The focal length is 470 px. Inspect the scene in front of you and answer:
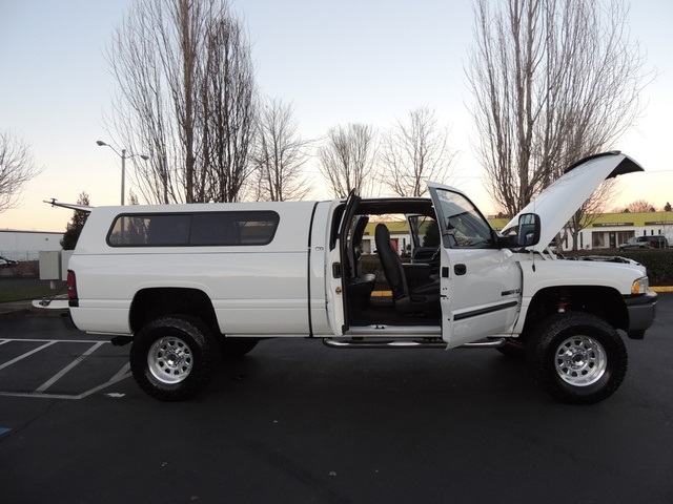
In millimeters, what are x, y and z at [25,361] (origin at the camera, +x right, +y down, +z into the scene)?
(-4349, 1538, 6527)

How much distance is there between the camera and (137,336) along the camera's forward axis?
4.73 metres

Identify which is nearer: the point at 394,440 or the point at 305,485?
the point at 305,485

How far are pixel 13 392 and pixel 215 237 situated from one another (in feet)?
9.72

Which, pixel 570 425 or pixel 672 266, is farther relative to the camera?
pixel 672 266

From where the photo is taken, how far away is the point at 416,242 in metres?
6.60

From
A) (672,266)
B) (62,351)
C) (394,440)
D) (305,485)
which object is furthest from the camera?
(672,266)

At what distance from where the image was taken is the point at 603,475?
10.3 ft

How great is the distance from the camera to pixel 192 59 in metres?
11.3

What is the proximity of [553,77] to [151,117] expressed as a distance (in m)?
10.0

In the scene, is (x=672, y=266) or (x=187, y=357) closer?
(x=187, y=357)

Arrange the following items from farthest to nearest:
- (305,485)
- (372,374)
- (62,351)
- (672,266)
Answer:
(672,266) > (62,351) > (372,374) > (305,485)

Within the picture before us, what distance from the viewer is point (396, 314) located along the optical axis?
17.3ft

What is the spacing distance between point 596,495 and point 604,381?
1789 millimetres

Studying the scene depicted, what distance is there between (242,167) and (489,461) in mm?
9966

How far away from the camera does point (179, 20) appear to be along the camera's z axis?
1142 centimetres

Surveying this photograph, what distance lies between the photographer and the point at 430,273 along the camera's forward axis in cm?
611

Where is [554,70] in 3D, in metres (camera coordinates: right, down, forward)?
(5.50, -4.58, 11.77)

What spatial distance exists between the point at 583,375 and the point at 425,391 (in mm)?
1536

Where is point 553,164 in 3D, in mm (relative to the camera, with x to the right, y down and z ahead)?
(5602, -2265, 12031)

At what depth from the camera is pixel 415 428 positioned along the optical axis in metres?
3.95

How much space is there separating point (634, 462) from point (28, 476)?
4251 millimetres

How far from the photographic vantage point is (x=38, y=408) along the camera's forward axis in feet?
15.2
